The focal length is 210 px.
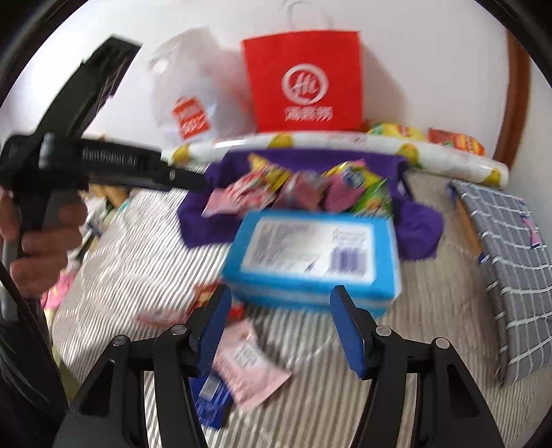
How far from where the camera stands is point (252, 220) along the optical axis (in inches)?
8.72

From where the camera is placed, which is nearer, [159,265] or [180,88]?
[159,265]

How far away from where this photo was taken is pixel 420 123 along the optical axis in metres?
0.409

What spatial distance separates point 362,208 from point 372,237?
0.235ft

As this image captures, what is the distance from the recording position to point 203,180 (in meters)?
0.169

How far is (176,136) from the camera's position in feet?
1.466

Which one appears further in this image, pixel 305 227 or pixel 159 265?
pixel 159 265

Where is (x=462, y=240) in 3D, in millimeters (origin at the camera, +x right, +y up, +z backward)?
(273, -8, -233)

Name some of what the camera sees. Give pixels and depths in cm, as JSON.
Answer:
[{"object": "pink packet", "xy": [252, 369], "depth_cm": 15.4}]

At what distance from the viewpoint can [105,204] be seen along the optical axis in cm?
83.6

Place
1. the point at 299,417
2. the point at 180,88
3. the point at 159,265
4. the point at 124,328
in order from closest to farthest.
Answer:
the point at 299,417 < the point at 124,328 < the point at 159,265 < the point at 180,88

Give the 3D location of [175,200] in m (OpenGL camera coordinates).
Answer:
(-0.210, 0.069, -0.387)

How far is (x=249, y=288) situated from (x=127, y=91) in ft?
2.657

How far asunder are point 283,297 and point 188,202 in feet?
0.673

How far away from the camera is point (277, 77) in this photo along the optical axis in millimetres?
335

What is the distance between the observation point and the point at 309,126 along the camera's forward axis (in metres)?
0.403

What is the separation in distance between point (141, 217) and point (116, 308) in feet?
0.677

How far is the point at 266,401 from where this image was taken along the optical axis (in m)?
0.147
